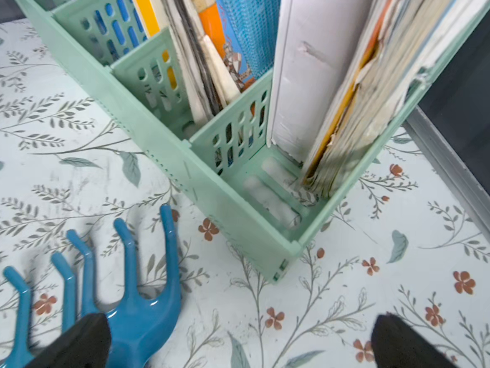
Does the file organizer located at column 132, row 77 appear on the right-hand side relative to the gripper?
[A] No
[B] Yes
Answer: A
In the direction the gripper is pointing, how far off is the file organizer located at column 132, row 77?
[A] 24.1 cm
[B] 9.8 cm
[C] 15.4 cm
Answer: C
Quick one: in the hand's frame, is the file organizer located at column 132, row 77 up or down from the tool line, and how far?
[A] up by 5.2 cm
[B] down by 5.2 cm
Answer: A
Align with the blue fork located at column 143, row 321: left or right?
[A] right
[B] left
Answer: B
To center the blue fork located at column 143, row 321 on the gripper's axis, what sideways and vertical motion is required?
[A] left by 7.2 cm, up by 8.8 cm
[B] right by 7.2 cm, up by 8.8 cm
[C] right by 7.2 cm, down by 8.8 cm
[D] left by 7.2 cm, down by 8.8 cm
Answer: D
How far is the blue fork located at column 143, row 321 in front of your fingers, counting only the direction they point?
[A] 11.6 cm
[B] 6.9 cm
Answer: B
